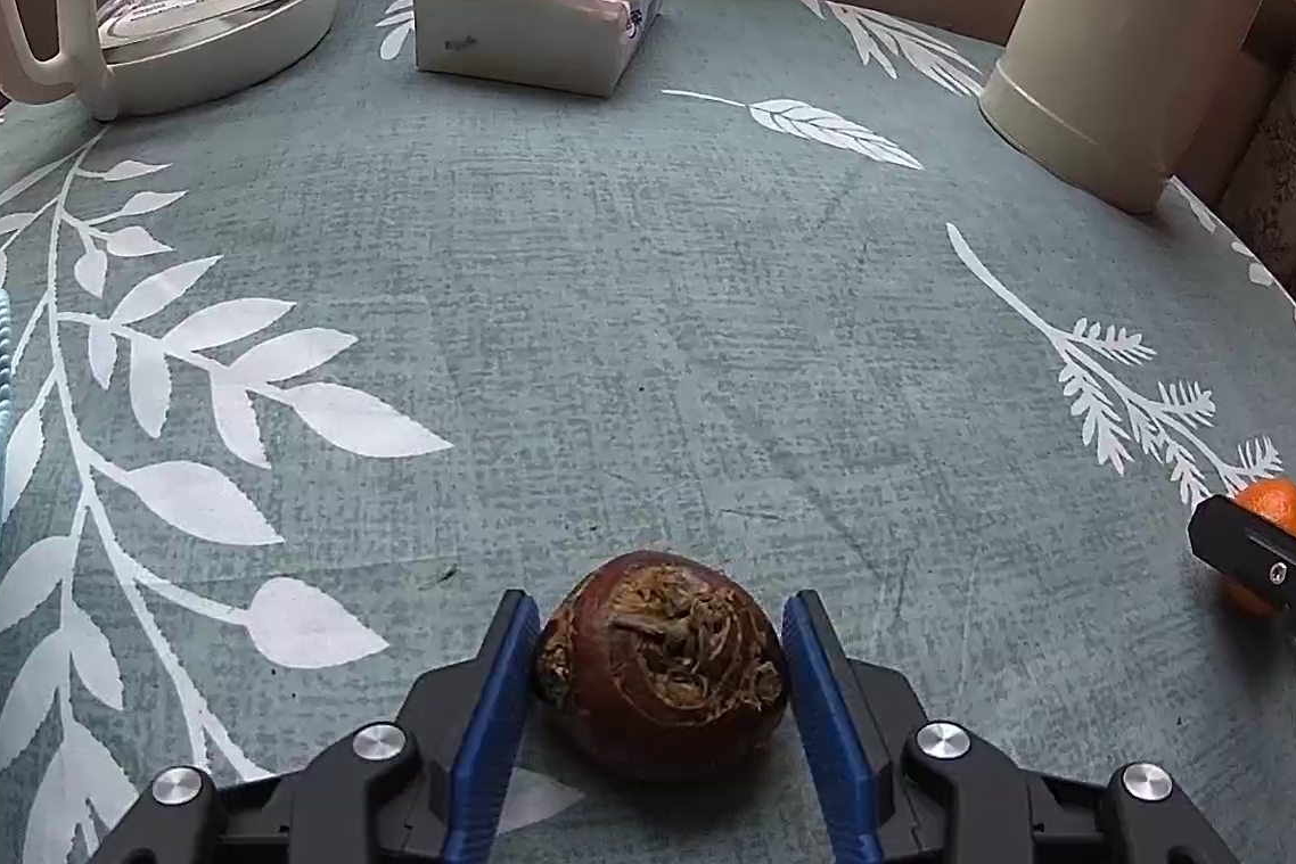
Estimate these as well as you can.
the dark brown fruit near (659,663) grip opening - 0.038 metres
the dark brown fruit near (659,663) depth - 0.104 metres
